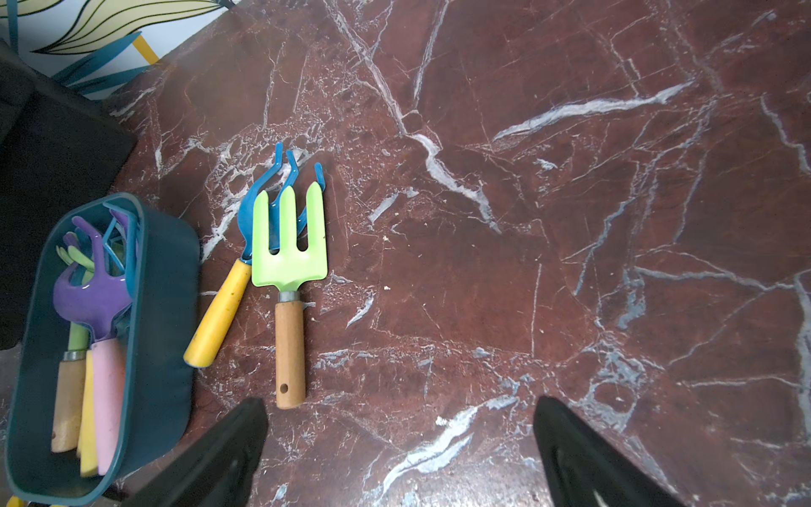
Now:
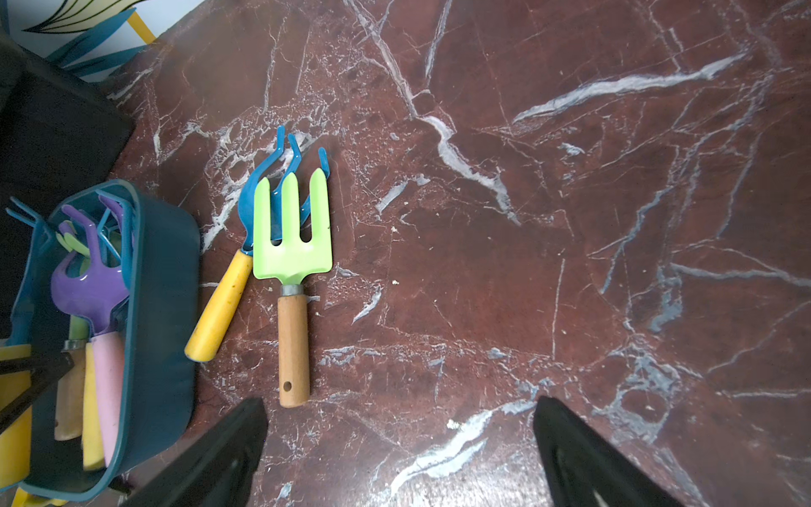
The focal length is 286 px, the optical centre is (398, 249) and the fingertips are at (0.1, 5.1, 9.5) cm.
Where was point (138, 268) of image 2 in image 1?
[141, 277]
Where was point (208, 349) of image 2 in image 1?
[207, 354]
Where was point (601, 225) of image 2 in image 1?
[573, 233]
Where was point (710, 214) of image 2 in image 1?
[667, 222]
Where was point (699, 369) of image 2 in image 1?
[662, 362]
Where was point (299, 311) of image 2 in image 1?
[295, 316]
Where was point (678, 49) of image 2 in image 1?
[636, 77]
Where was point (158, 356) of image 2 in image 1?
[157, 362]
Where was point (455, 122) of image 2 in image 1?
[442, 140]
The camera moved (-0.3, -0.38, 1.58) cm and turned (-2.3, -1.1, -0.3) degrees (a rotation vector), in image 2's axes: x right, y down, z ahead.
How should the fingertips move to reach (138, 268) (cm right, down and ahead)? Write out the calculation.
Same point in image 1: (141, 277)
Lens distortion: small
With the camera's turn undone = (141, 277) rotated by (2.3, 1.1, 0.3) degrees = (151, 264)
Disparity in x = 151 - 138 = 13 px
Pixels from centre = 151 - 398 = -247 px
Depth = (focal length * move right - pixels from centre * move ahead) / disparity = (286 * (-0.3) - (-247) * 1.58) / 13 = (-85.8 - (-390.26)) / 13 = 304.46 / 13 = 23.4 cm
Right of the camera = (x - centre x) * depth / focal length = (138 - 398) * 23.4 / 286 = -21.3 cm
Down from the camera = (y - centre y) * depth / focal length = (268 - 249) * 23.4 / 286 = 1.6 cm
From the fingertips = (right, down, depth) - fingertips = (-21.3, 1.6, 23.4) - (0.1, 5.1, 9.5) = (-21.4, -3.5, 13.9) cm
Between the fingers? no
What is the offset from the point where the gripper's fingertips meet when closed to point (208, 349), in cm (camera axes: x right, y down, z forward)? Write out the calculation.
Same point in image 1: (207, 354)
Lens distortion: small
With the camera's turn undone = (207, 354) rotated by (2.3, 1.1, 0.3) degrees = (217, 339)
Disparity in y = 339 - 349 = -10 px
Pixels from centre = 339 - 249 = 90 px
Depth = (focal length * move down - pixels from centre * move ahead) / disparity = (286 * (-0.38) - 90 * 1.58) / (-10) = (-108.68 - 142.2) / (-10) = -250.88 / (-10) = 25.1 cm
Right of the camera ~ -16.7 cm
Down from the camera ~ 8.2 cm
From the fingertips = (right, down, depth) - fingertips = (-16.7, 8.2, 25.1) - (0.1, 5.1, 9.5) = (-16.8, 3.1, 15.6) cm
Between the fingers? no
